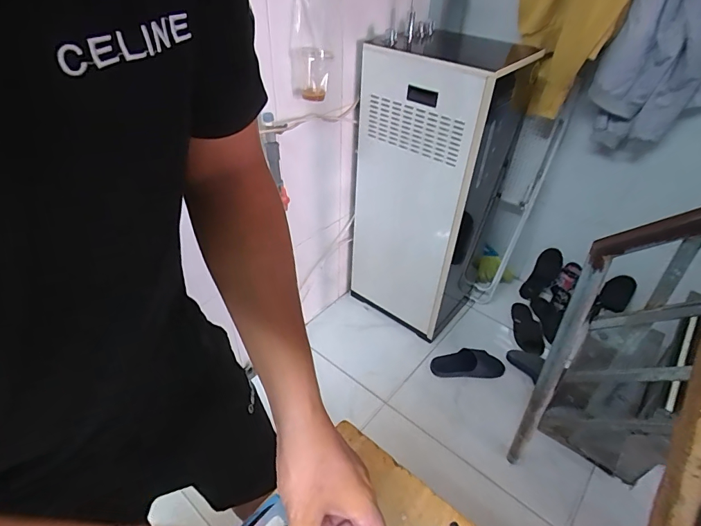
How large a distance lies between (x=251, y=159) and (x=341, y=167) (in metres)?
0.989

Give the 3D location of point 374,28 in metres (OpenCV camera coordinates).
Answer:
(0.064, -0.631, 1.119)

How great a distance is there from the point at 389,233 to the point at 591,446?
32.90 inches

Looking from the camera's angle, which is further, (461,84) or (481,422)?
(481,422)

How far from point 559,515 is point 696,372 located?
119.8 centimetres

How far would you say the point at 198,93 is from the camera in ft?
1.203

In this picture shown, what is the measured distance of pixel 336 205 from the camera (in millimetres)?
1416

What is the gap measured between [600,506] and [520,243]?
98.2 centimetres

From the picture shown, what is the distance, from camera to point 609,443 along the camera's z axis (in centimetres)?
98.5

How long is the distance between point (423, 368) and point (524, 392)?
13.64 inches

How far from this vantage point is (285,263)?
39.1 centimetres

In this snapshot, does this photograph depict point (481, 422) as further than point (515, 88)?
Yes

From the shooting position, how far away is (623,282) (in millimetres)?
1344

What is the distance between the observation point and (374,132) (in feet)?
4.055

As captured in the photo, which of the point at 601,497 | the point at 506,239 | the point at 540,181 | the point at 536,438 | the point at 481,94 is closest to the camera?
the point at 481,94

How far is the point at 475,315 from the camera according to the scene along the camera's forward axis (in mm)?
1722

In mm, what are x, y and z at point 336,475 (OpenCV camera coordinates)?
(-11, 172, 336)

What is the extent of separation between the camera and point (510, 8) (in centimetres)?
119.1

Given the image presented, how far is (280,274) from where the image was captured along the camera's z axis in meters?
0.382

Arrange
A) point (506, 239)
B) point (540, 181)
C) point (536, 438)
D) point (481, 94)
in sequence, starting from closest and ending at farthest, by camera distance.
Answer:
1. point (481, 94)
2. point (536, 438)
3. point (540, 181)
4. point (506, 239)

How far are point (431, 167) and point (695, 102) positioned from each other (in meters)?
0.723

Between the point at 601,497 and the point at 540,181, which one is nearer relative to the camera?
the point at 601,497

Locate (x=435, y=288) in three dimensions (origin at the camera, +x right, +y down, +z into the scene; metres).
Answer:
(0.289, 0.089, 1.419)
